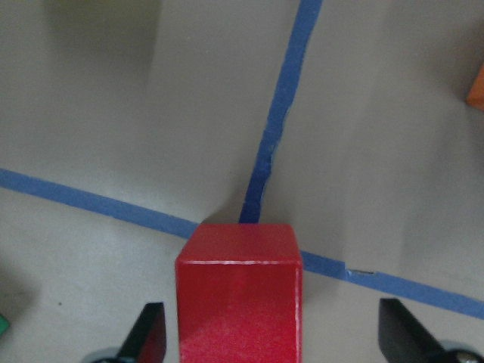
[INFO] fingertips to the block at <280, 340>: 2.3 cm
